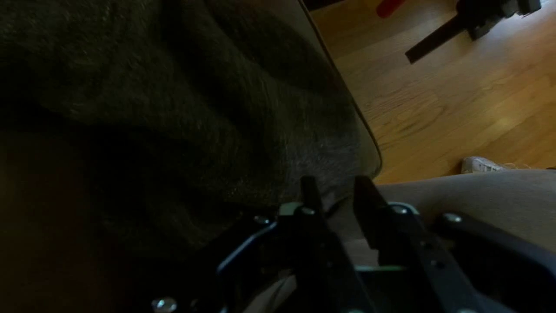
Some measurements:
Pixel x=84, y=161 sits 37.0 cm from the camera.
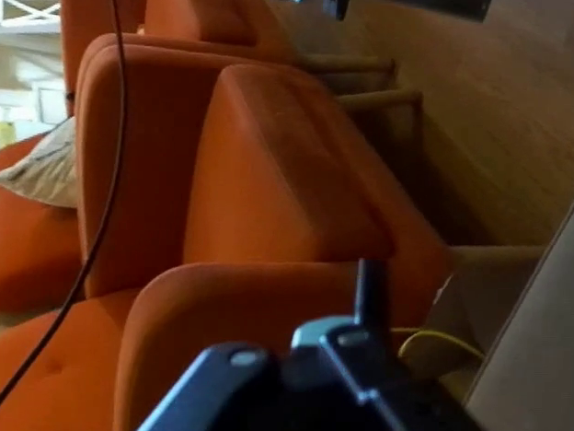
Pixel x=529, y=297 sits 52.4 cm from the camera.
